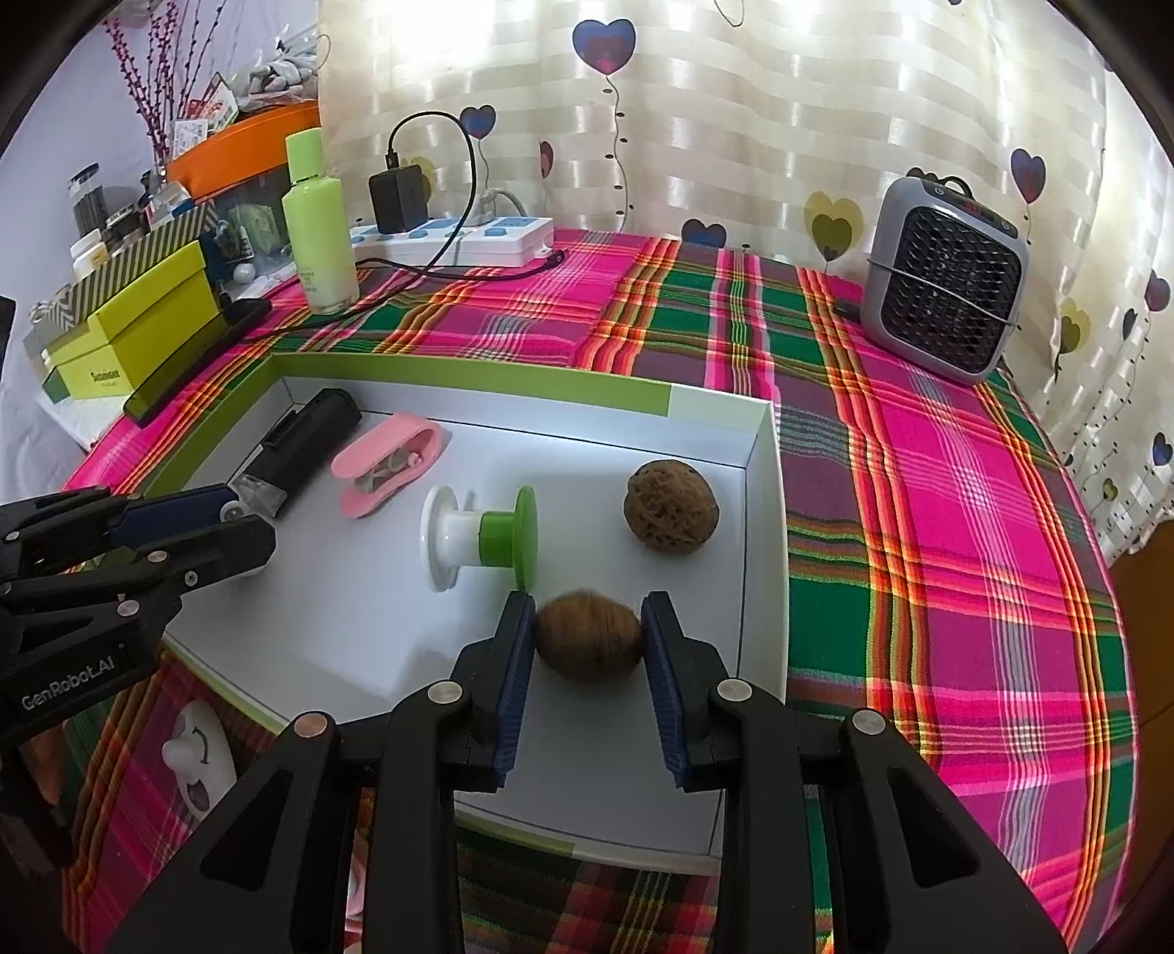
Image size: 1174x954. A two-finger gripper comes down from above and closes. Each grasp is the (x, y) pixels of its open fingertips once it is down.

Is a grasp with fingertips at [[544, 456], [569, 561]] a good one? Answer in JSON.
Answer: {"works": false, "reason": "slips"}

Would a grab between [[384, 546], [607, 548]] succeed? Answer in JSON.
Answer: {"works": true}

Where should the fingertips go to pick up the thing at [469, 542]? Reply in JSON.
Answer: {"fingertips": [[399, 591], [575, 535]]}

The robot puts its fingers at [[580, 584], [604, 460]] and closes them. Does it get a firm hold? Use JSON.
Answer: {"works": false, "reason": "slips"}

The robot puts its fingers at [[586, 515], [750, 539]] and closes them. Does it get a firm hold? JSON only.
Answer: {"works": false, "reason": "blocked"}

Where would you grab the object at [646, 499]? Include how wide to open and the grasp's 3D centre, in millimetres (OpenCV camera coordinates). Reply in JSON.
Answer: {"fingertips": [[617, 590], [637, 465]], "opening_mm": 55, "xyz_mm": [15, 10, 153]}

